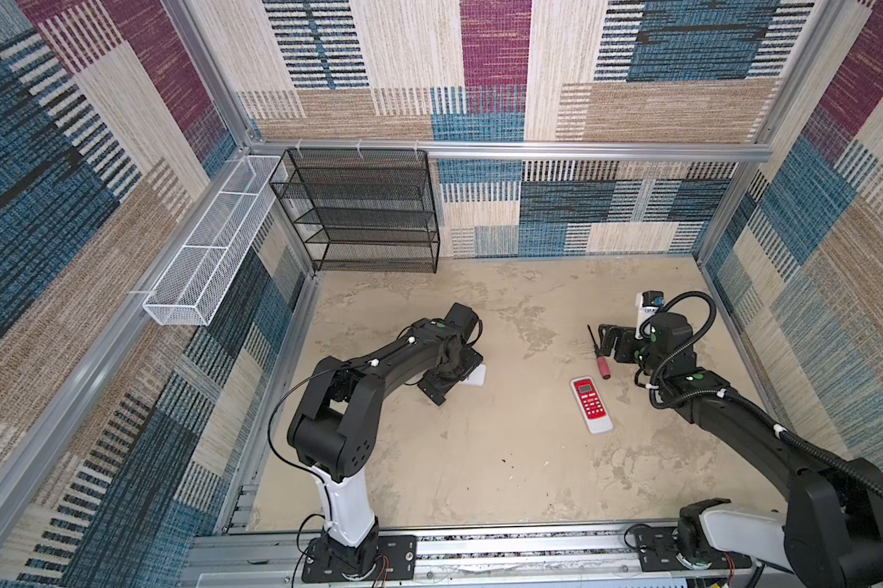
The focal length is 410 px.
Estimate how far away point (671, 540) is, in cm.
75.8
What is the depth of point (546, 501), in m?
0.81
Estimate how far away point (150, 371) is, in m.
0.69
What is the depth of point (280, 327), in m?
1.11
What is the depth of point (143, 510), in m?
0.66
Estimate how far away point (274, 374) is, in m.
1.06
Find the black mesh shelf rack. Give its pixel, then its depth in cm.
(353, 210), 112.5 cm
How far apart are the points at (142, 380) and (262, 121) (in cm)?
59.3
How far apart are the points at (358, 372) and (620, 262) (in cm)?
92.5
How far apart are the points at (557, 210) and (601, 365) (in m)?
0.45
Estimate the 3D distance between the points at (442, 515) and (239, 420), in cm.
50.7
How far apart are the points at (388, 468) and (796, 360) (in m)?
0.92
